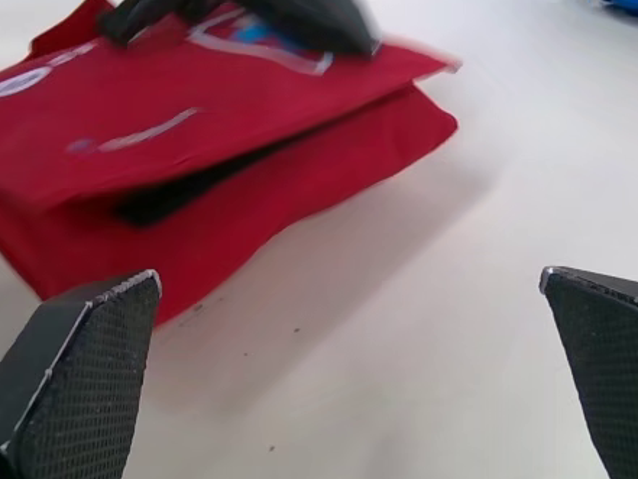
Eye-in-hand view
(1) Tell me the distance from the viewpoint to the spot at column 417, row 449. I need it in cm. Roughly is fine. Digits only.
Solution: 17
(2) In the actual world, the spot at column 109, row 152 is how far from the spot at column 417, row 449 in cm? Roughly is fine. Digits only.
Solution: 13
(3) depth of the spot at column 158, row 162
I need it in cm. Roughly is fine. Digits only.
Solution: 16
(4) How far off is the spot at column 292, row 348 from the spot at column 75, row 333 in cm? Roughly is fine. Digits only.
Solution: 13
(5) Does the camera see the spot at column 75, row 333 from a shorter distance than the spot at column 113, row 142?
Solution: yes
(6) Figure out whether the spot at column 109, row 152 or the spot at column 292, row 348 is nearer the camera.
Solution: spot at column 109, row 152
